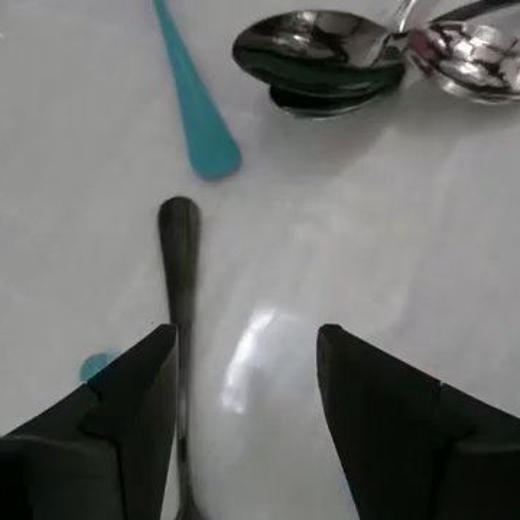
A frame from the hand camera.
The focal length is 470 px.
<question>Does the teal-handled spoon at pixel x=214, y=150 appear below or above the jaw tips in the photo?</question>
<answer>Above.</answer>
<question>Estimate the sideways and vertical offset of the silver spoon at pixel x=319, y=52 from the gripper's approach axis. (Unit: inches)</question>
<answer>1.1 in right and 2.7 in up.</answer>
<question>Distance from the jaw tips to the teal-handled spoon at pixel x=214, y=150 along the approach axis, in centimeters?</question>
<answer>About 10.0 cm.</answer>
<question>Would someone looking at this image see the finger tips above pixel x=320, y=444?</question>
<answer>Yes.</answer>
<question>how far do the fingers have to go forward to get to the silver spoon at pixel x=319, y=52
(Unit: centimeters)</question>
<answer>About 7.7 cm.</answer>
